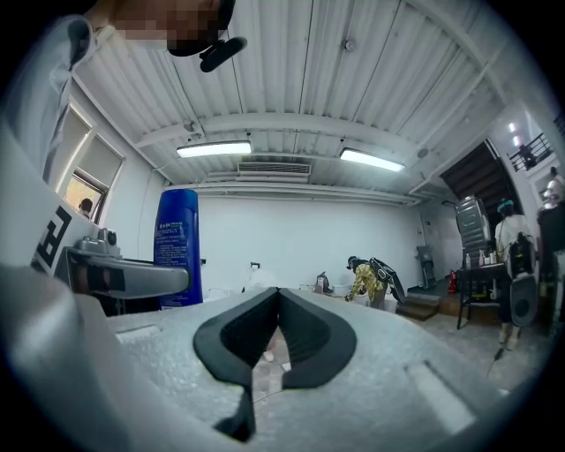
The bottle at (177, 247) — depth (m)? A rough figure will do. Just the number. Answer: 0.12
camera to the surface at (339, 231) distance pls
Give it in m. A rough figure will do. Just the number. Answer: 2.69
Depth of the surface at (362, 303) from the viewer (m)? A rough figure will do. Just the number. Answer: 1.88
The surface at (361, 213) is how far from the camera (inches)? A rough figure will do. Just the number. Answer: 111
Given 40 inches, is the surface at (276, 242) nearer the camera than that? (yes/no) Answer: no
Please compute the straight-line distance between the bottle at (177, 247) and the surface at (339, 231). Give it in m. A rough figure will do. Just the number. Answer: 2.92
